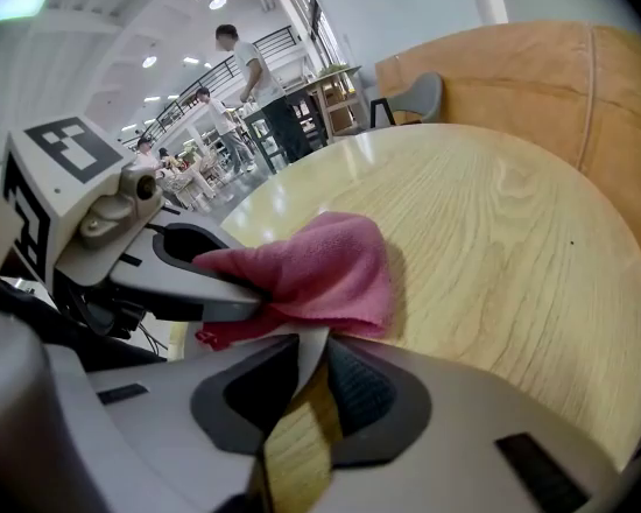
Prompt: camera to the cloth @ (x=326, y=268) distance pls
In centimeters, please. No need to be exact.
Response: 11

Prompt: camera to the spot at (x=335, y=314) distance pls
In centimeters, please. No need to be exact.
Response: 11

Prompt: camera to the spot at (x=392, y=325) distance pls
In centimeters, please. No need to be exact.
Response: 11

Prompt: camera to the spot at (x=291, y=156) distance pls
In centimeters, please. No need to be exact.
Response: 171

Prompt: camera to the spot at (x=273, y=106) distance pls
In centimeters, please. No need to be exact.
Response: 130

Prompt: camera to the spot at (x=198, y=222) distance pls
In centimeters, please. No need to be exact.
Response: 13

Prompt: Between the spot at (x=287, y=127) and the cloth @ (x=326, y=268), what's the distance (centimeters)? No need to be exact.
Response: 188

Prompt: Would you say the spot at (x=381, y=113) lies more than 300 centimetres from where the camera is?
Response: no

